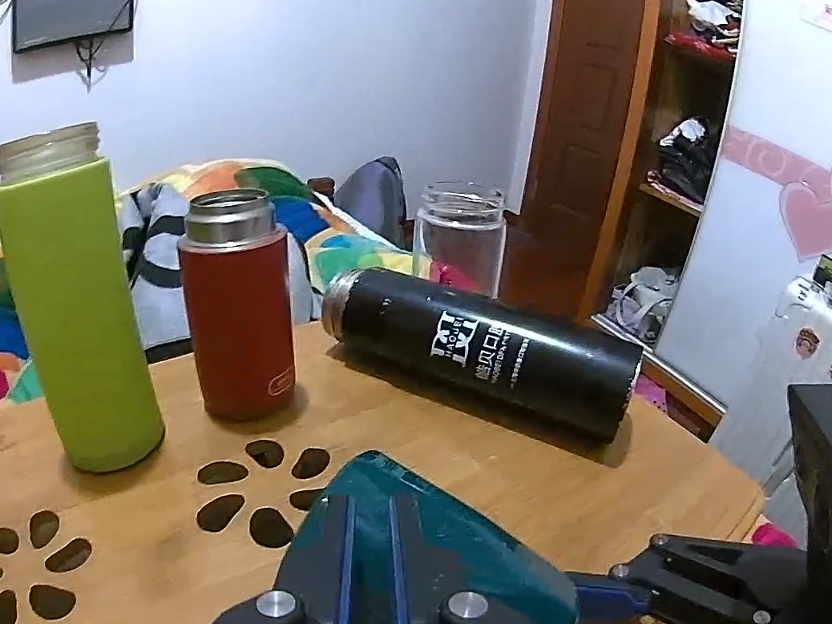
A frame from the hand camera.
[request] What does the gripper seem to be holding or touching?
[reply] A dark teal object
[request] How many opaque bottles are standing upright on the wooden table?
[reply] Two
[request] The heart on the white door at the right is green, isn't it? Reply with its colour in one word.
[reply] Pink
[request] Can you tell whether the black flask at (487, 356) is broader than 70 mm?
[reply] No
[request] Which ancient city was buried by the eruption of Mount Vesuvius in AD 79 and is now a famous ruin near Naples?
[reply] The city was Pompeii.
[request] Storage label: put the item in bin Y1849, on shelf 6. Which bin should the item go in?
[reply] The item should go in bin Y1849.
